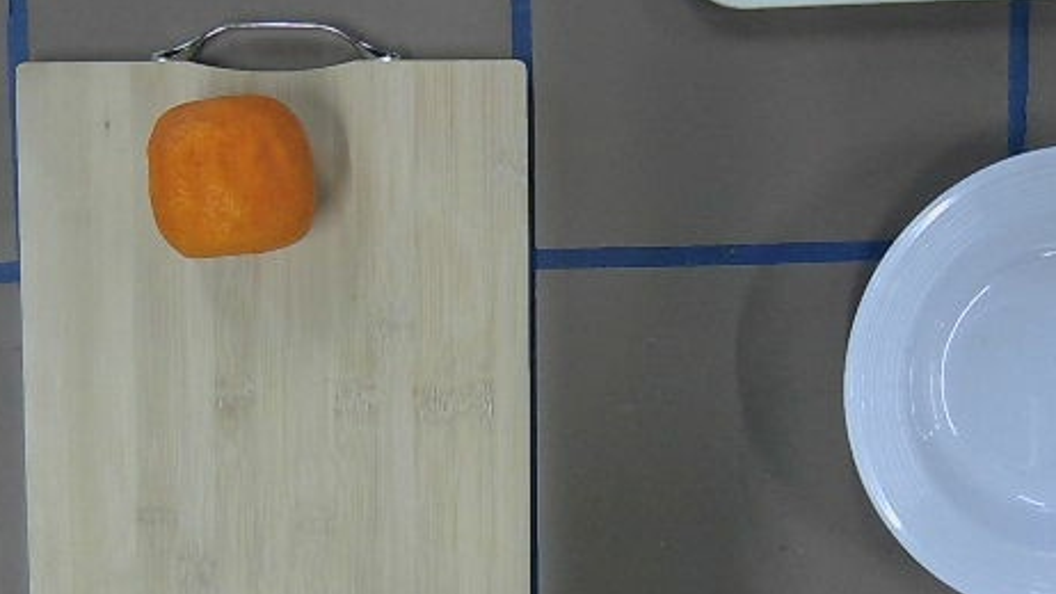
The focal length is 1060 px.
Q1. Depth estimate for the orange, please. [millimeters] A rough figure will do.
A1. 432 mm

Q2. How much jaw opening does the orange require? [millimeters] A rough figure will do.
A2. 68 mm

